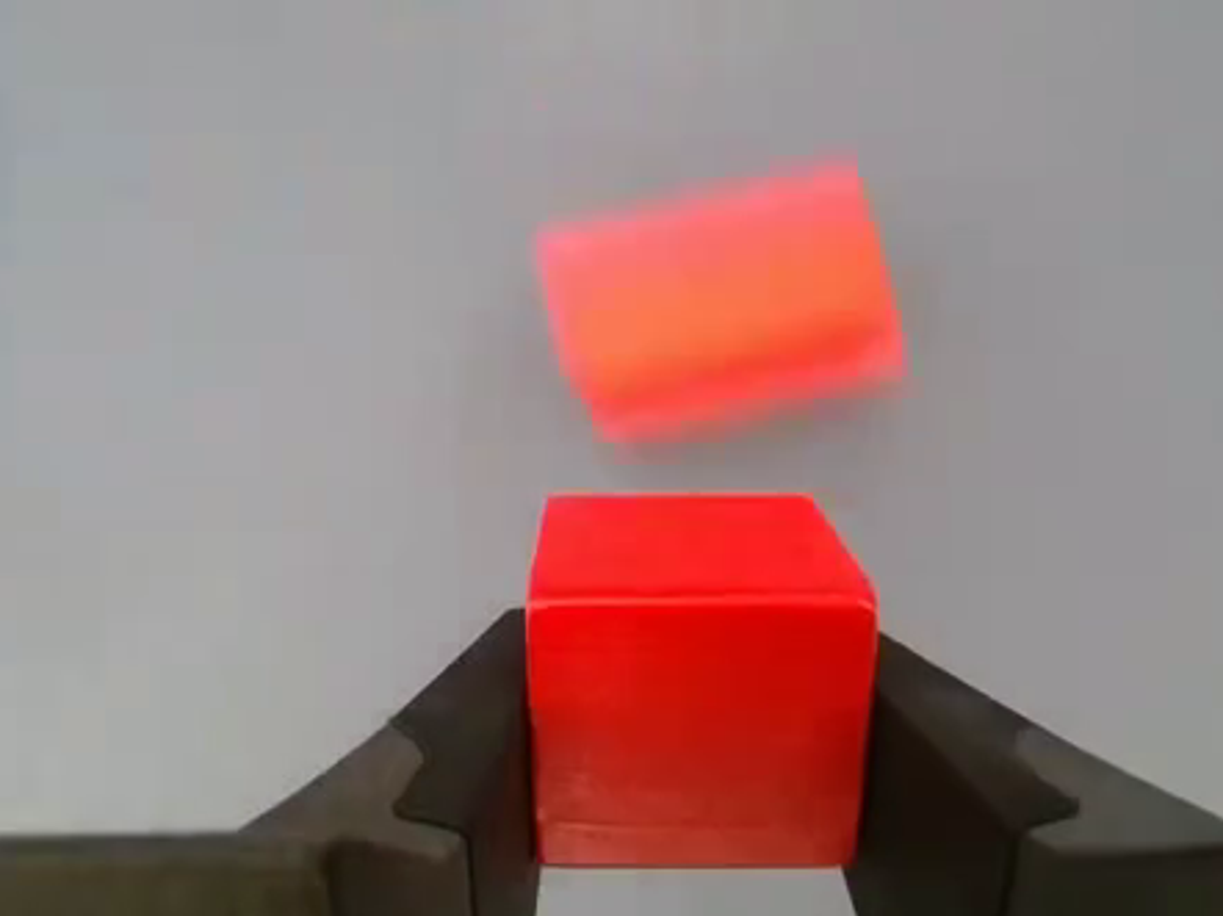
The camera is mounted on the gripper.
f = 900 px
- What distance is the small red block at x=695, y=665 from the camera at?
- 8.1 cm.
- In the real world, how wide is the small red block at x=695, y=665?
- 3.2 cm.
